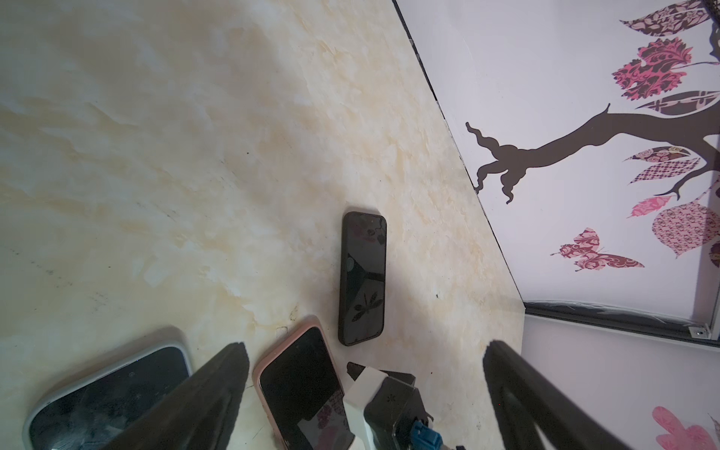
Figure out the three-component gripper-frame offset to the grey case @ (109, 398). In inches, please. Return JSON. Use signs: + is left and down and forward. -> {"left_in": 6, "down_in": 3, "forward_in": 1}
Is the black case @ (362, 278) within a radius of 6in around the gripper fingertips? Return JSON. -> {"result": false}
